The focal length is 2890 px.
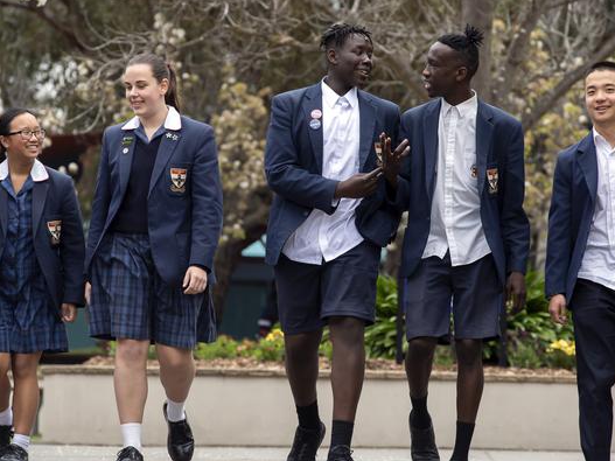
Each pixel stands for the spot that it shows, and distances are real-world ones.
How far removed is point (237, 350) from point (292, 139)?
9.33 meters

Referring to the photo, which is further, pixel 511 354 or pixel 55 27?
pixel 55 27

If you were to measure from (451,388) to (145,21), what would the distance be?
16.1 m

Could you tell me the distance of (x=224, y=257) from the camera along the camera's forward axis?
4199 cm

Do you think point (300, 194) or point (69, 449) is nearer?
point (300, 194)

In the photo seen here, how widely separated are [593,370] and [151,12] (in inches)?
904

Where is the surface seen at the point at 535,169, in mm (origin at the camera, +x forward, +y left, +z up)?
(40317, -3175, 847)

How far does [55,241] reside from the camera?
49.7 feet

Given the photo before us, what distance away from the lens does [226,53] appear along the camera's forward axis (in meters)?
31.3

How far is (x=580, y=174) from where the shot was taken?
13506mm

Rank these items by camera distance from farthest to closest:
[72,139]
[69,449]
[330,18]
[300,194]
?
[72,139]
[330,18]
[69,449]
[300,194]

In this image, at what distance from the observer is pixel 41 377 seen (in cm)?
2738

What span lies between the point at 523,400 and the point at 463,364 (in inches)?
284

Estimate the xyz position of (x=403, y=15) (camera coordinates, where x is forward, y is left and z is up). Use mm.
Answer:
(33012, -1093, 2452)

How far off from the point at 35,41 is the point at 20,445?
1062 inches

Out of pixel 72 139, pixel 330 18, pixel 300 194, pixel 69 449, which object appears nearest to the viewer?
pixel 300 194

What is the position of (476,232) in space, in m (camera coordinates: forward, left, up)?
(13.46, -0.79, -0.01)

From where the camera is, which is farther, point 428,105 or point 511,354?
point 511,354

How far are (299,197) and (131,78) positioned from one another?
1394 mm

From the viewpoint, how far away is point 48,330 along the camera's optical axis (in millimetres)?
15026

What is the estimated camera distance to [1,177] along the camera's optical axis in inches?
599

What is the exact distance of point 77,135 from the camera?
33.5 meters

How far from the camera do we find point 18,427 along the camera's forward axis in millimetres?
14967
